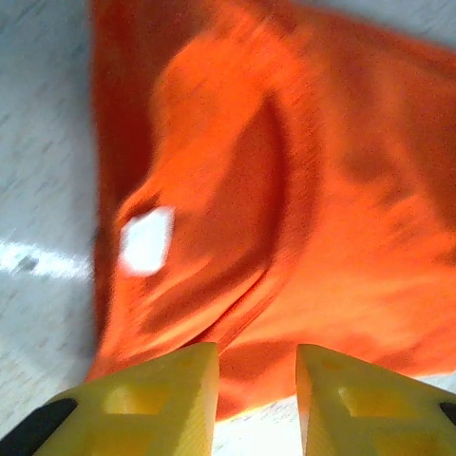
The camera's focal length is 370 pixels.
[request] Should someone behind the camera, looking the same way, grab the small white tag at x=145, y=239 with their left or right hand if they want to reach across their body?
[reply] right
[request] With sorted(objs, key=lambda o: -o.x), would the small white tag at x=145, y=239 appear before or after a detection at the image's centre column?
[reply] after
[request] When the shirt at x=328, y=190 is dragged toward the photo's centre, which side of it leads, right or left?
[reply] left
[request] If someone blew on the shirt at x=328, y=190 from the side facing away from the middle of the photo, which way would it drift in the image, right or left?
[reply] left
